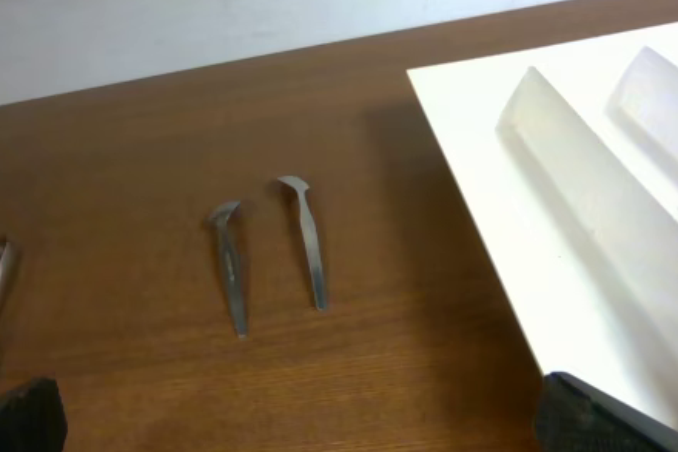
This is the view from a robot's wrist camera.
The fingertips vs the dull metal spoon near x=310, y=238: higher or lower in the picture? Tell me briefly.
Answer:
The fingertips are lower in the picture.
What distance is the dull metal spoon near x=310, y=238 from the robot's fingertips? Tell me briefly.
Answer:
It measures 24.4 centimeters.
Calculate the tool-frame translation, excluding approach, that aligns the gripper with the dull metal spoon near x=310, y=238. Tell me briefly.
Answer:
You'd move 0.4 centimeters to the right and 8.5 centimeters down.
